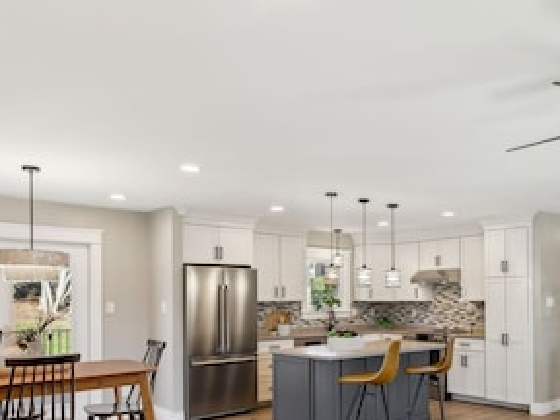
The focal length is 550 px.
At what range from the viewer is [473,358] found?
668 centimetres

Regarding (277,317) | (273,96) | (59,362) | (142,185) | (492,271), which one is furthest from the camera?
(277,317)

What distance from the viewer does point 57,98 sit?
3105 millimetres

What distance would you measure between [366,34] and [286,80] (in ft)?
1.91

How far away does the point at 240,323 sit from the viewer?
6.54 meters

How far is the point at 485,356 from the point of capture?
6.52 m

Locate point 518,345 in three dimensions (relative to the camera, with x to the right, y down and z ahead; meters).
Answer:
(2.86, 1.61, 6.10)

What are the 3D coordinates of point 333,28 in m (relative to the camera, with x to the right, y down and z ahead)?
(0.22, -0.68, 2.20)

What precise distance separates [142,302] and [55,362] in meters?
2.76

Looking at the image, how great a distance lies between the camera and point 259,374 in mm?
6684

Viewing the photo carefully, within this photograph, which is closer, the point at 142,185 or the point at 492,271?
the point at 142,185

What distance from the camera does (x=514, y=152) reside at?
12.2 feet

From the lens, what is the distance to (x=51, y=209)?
20.6 feet

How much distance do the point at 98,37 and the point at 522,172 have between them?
3.24m

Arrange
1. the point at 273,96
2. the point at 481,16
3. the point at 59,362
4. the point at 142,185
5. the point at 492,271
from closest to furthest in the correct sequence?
the point at 481,16
the point at 273,96
the point at 59,362
the point at 142,185
the point at 492,271

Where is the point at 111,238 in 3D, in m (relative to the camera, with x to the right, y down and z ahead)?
(-1.82, 0.36, 6.57)

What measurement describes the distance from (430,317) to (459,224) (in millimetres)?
1650

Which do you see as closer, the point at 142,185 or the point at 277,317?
the point at 142,185

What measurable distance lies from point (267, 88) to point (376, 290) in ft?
19.8

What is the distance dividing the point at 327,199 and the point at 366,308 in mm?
3708

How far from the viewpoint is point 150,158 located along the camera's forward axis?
426 cm

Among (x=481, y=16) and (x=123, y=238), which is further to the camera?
(x=123, y=238)

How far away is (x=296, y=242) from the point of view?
786 cm
